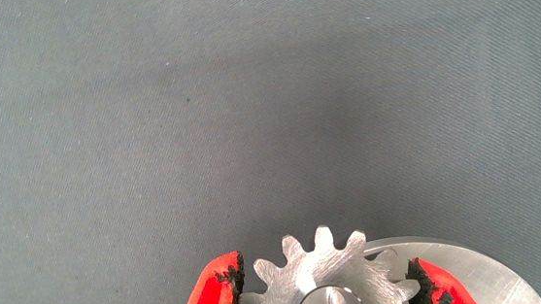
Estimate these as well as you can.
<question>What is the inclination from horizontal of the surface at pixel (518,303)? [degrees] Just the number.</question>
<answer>1</answer>
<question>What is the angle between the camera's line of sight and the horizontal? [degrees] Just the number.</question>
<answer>85</answer>
